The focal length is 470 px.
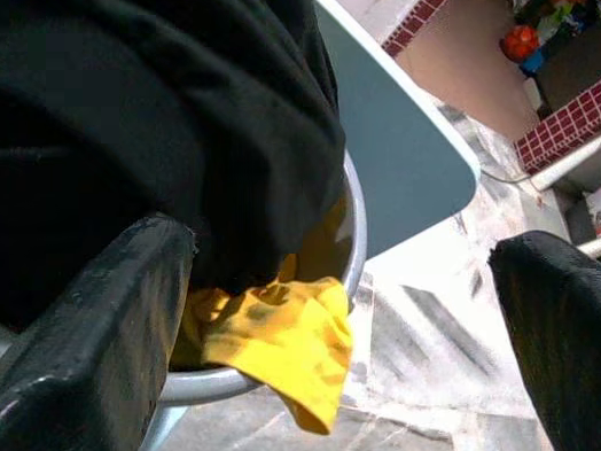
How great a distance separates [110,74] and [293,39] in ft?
0.45

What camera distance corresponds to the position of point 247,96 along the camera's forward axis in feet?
0.69

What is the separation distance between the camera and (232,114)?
0.664ft

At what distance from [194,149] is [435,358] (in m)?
1.14

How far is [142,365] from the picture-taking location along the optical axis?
0.08 meters

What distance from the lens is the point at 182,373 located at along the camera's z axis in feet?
0.82

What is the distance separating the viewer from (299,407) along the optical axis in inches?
10.79

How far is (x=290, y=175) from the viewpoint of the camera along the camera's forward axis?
24.6 centimetres

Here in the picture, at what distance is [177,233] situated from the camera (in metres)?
0.09

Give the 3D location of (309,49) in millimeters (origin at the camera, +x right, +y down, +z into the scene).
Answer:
(6, -115, 305)

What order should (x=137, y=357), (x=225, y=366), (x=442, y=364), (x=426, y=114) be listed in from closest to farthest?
1. (x=137, y=357)
2. (x=225, y=366)
3. (x=426, y=114)
4. (x=442, y=364)

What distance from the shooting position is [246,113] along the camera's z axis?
20.9 cm

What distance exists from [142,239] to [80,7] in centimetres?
12.4

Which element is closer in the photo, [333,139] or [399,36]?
[333,139]

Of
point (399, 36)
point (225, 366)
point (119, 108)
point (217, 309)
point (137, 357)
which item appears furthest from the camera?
point (399, 36)

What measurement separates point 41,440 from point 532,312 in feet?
0.26

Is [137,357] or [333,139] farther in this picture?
[333,139]

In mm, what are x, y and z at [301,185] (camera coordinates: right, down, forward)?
(0, -22, 259)

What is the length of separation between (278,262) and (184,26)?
12.7 centimetres

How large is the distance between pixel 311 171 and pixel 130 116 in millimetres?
110

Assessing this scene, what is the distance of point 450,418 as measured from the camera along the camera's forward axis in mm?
1132

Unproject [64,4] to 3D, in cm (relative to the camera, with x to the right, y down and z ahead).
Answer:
(-8.2, -7.7, 16.3)

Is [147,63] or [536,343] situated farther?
[147,63]
